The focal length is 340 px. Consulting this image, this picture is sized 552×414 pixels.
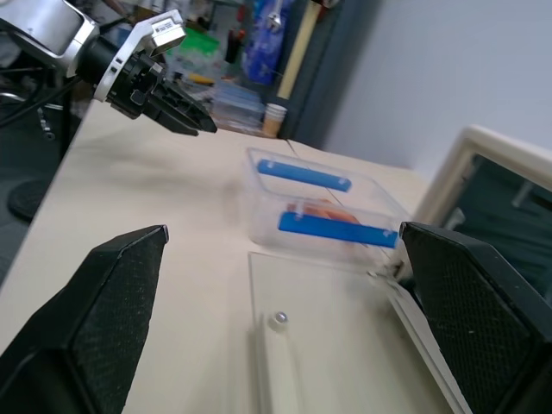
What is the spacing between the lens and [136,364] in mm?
76

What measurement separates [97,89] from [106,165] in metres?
0.117

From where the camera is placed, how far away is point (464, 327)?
2.80 inches

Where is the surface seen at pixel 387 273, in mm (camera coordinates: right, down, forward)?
(113, 66, 329)

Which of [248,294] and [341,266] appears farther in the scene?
[341,266]

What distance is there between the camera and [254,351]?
244 mm

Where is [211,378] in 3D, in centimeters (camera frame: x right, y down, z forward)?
(-3.8, 11.0, 21.6)

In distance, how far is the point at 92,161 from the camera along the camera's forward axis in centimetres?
41.6

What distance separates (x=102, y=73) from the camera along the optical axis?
335 millimetres

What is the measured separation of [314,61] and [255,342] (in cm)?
99.7

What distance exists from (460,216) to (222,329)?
0.744 ft

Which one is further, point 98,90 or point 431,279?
point 98,90

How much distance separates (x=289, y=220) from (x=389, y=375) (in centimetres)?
16.2

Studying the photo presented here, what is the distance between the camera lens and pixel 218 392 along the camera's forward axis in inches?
8.21

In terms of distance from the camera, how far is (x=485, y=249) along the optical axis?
0.072 metres

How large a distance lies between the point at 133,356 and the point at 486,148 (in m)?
0.280

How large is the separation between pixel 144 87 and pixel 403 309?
325mm

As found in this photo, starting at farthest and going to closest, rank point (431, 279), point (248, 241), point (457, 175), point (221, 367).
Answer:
point (248, 241)
point (457, 175)
point (221, 367)
point (431, 279)

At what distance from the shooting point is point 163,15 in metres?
0.360

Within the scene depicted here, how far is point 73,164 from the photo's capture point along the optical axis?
0.396 m

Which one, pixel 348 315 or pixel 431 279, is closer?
pixel 431 279

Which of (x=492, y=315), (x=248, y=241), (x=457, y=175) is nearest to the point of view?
(x=492, y=315)

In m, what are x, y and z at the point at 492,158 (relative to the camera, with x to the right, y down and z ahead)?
(0.168, -0.036, 0.256)
